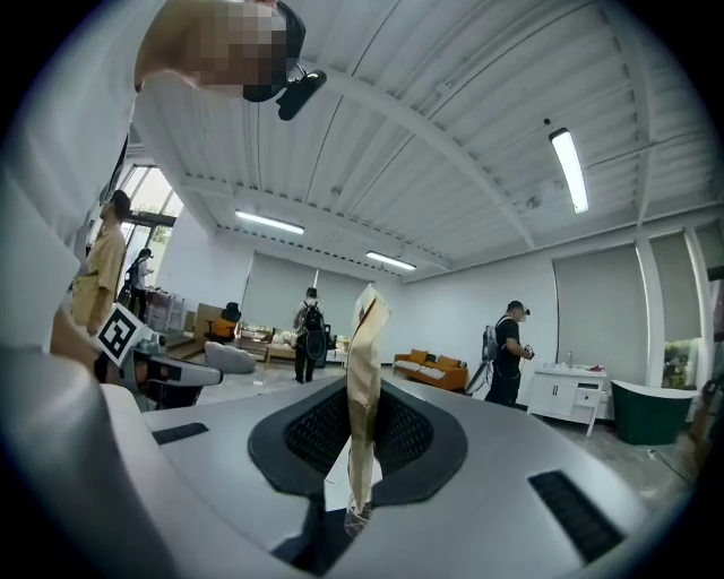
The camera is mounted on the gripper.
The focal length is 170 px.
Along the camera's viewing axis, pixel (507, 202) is 1.59 m out.
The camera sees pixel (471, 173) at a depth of 1.34 m.
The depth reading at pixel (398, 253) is 3.89 m.
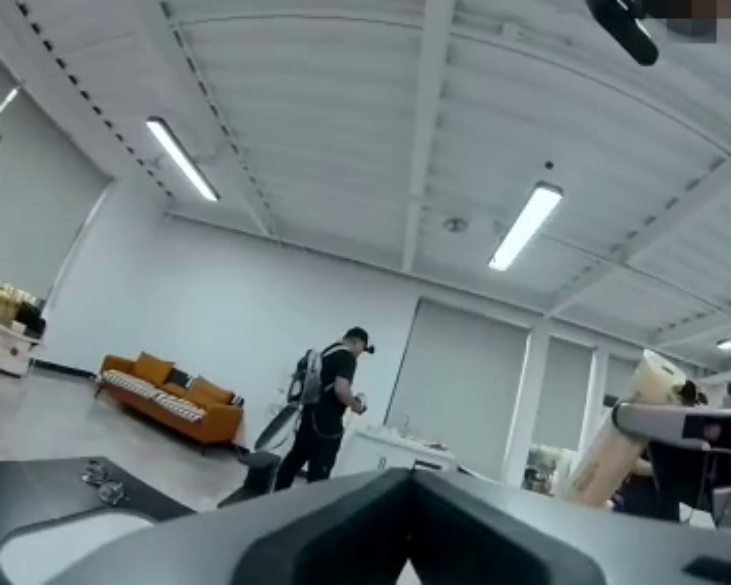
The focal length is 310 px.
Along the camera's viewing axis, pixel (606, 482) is 0.19 m out.
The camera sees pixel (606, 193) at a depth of 1.90 m.
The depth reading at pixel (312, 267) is 4.20 m.
